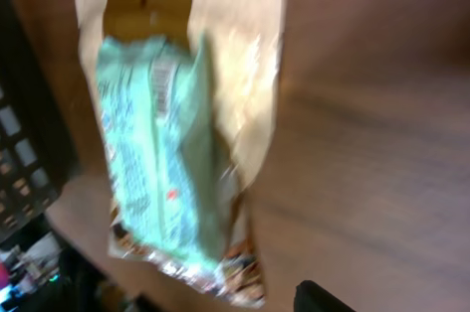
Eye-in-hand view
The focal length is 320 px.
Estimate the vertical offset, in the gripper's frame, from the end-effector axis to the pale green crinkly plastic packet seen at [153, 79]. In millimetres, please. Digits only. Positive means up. 50
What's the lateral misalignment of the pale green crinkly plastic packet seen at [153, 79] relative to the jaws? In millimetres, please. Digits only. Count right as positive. -19
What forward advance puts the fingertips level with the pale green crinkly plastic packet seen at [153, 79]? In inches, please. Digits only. 3.3
